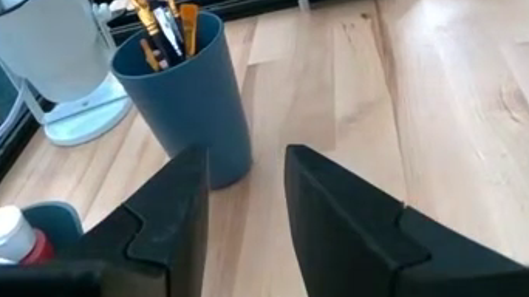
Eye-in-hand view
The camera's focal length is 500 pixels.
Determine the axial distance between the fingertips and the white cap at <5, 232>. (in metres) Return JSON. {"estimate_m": 0.136}
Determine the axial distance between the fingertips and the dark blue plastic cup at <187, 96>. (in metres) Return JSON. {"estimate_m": 0.217}
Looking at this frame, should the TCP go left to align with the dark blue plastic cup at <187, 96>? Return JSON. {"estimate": true}
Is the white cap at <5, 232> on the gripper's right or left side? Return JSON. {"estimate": "left"}
